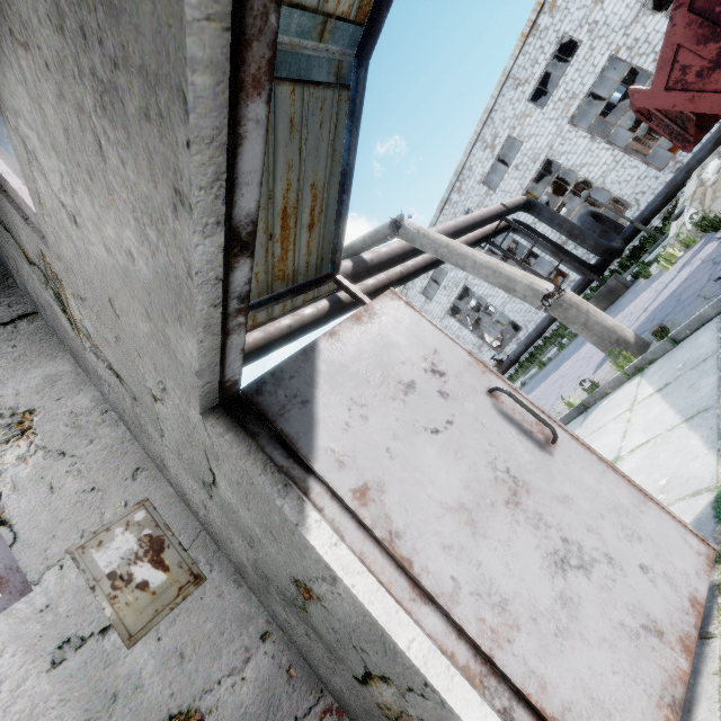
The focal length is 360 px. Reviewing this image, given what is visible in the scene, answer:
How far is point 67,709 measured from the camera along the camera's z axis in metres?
2.17

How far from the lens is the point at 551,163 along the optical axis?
115 ft

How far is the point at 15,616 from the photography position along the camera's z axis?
234cm

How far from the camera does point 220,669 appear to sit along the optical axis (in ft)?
8.12

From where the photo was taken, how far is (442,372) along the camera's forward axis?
2.06m

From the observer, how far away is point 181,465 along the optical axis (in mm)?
2457

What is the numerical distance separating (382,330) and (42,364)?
3450 mm

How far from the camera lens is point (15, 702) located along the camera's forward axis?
2123 mm

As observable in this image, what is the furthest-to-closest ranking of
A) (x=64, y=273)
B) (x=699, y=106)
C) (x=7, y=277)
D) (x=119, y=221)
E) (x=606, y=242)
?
(x=606, y=242) > (x=699, y=106) > (x=7, y=277) > (x=64, y=273) > (x=119, y=221)

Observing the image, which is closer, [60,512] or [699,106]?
[60,512]

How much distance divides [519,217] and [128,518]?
2453 centimetres

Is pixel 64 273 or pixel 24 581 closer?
pixel 64 273

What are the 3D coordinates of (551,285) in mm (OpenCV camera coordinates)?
(3054, -1198, 5766)

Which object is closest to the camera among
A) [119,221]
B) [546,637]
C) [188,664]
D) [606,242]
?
[119,221]

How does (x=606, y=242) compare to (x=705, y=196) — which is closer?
(x=705, y=196)

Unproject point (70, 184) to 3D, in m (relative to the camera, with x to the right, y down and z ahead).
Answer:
(-1.20, -0.73, 1.49)

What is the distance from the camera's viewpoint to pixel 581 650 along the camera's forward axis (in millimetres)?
1422

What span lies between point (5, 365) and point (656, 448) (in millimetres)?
5908

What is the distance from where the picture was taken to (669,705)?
137 centimetres

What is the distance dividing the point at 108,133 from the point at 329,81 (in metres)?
1.58

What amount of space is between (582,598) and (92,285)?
2.80 metres

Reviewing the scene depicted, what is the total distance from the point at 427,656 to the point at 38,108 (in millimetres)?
2529

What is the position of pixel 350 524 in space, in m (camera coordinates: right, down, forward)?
(-0.04, 0.71, 1.55)
